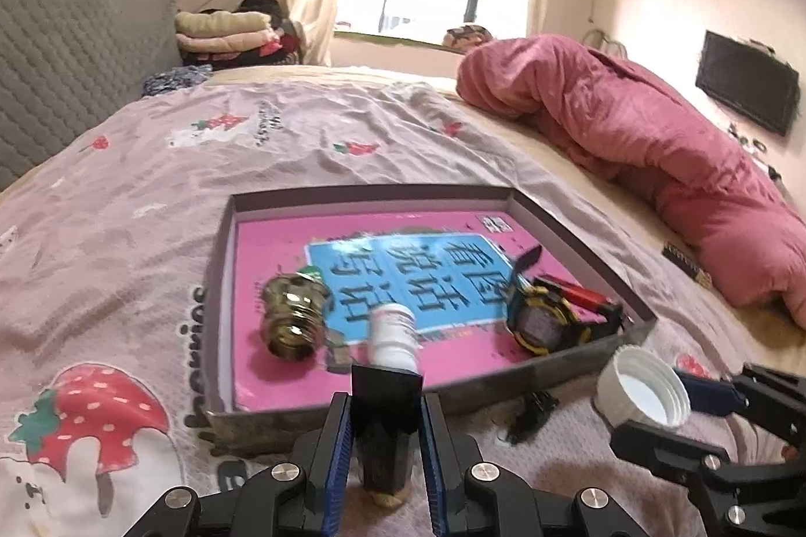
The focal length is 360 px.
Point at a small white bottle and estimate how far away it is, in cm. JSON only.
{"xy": [393, 341], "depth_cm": 18.5}
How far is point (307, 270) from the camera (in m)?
0.264
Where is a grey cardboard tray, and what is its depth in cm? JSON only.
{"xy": [251, 433], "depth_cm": 14.5}
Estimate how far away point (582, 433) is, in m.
0.195
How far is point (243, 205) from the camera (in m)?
0.296
